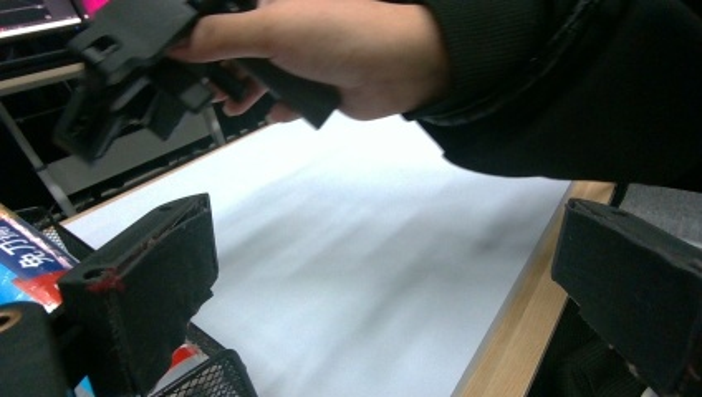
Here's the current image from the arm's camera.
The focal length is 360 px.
Input: Guess how far the spot at pixel (x=379, y=95) is from the lens. [cm] A rough figure will do.
Output: 20 centimetres
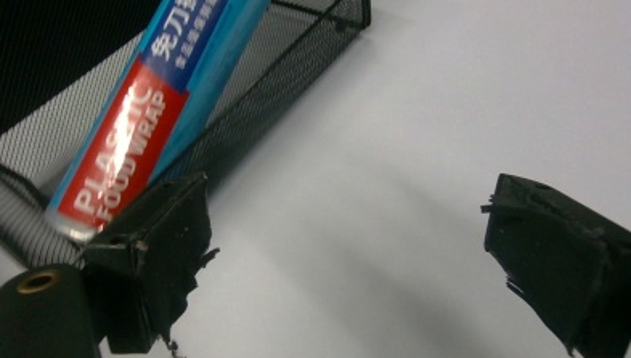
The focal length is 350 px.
Input: Guess how far the spot at pixel (x=212, y=60) is from the lens. [cm] A rough figure will do.
Output: 22 centimetres
